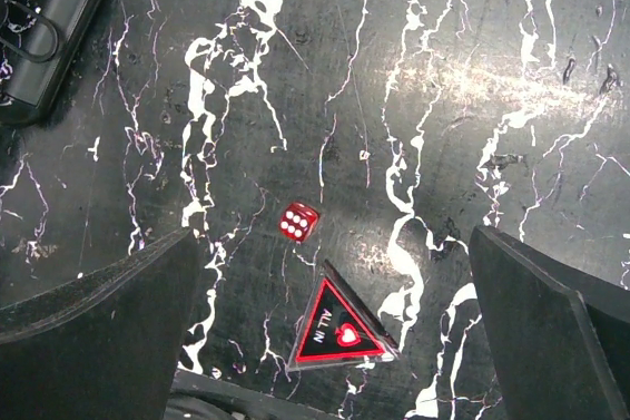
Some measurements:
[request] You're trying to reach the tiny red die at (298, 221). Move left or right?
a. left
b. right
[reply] a.
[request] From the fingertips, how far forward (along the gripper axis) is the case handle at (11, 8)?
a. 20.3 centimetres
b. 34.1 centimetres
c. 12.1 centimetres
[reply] a.
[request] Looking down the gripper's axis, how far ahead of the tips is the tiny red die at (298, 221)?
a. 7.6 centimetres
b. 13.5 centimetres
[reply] a.
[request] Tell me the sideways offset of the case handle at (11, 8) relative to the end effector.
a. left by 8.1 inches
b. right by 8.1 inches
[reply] a.
